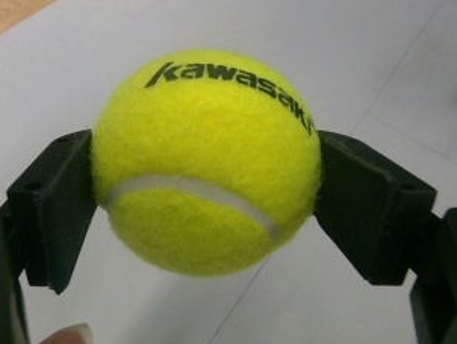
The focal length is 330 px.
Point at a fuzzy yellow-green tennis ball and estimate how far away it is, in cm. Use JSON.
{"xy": [204, 161], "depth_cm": 8.2}
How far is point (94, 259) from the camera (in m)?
0.203
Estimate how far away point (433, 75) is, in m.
0.293
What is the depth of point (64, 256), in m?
0.084
